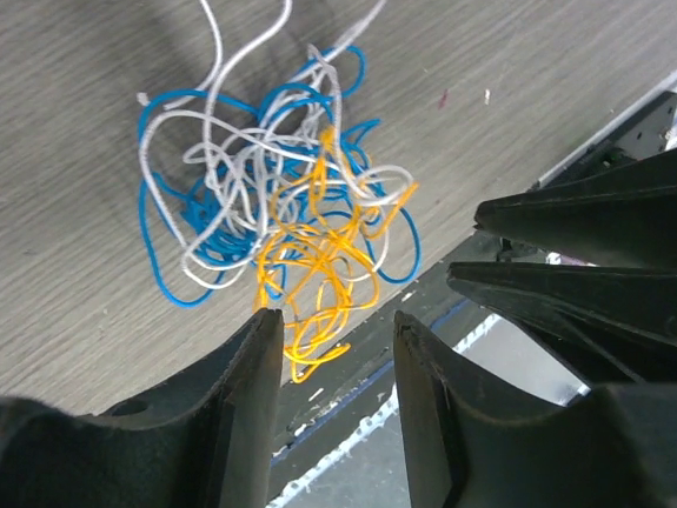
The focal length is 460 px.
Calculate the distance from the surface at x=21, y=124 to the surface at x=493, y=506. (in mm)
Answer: about 169 millimetres
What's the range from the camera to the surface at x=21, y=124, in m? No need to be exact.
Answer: about 0.15 metres
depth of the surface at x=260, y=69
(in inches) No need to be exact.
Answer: about 7 inches
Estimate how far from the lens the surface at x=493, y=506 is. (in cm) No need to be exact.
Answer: about 6 centimetres
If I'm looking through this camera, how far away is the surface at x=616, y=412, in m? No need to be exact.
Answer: about 0.03 metres
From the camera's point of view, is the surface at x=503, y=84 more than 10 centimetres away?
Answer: yes
